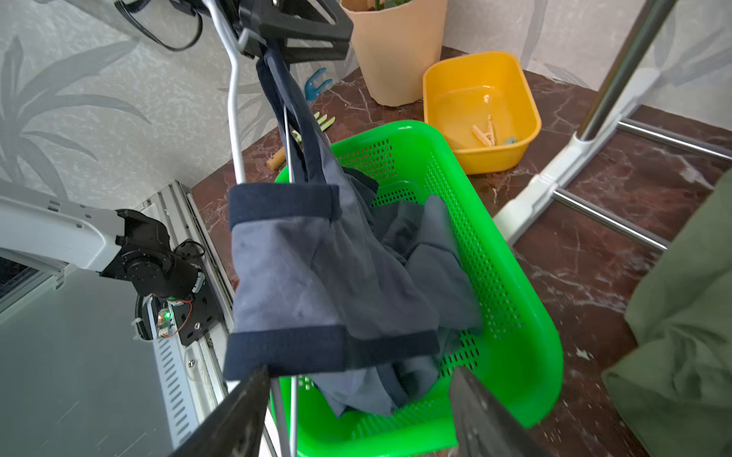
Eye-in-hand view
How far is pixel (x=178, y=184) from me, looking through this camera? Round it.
64 centimeters or so.
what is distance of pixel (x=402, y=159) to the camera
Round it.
43 centimeters, roughly.
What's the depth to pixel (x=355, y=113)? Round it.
The camera is 60 centimeters from pixel (x=355, y=113).
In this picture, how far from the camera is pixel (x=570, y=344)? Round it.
I'd estimate 29 centimeters.
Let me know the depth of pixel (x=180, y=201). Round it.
It's about 60 centimeters away.
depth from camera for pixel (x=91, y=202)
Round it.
Approximately 57 centimeters.
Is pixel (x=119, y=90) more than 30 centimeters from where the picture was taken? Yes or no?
Yes.
